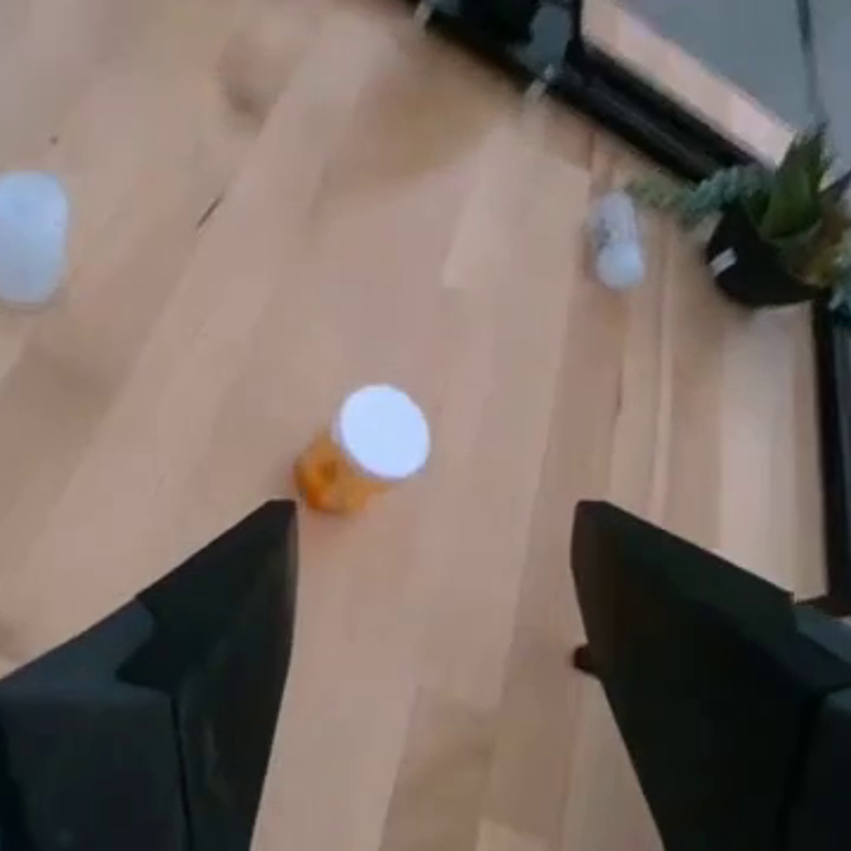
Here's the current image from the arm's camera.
Rejecting the object shown lower in the frame, which of the small white bottle near (24, 225) or the orange bottle near (367, 452) would be chosen?
Answer:
the small white bottle
Working right-to-left across the frame, which of the small white bottle near (24, 225) and the orange bottle near (367, 452) gets handled last, the small white bottle near (24, 225) or the orange bottle near (367, 452)?
Answer:
the small white bottle
Tap the small white bottle near (24, 225) on its right side, camera view. Does the small white bottle near (24, 225) end up closer or farther, relative to the orange bottle near (367, 452)?
Answer:
farther
